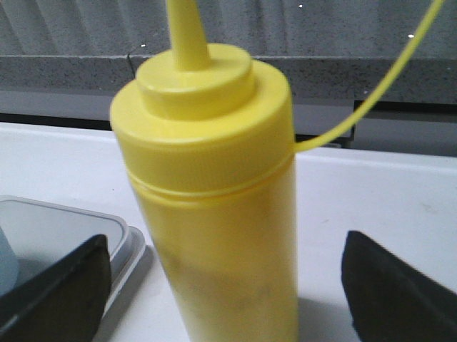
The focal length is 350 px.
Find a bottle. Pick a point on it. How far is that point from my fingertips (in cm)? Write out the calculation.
Where the fingertips would meet: at (235, 259), depth ~ 11.7 cm
Bottle: at (202, 125), depth ~ 10.0 cm
Forward = object depth - fingertip depth = 10.0 - 11.7 = -1.7 cm
Right of the fingertips ~ -1.0 cm
Down from the fingertips ~ -4.3 cm
Total distance = sqrt(forward**2 + right**2 + down**2) = sqrt((-1.7)**2 + (-1.0)**2 + (-4.3)**2) = 4.7 cm
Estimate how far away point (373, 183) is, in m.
0.309
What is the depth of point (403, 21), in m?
0.351
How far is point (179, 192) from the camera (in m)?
0.106
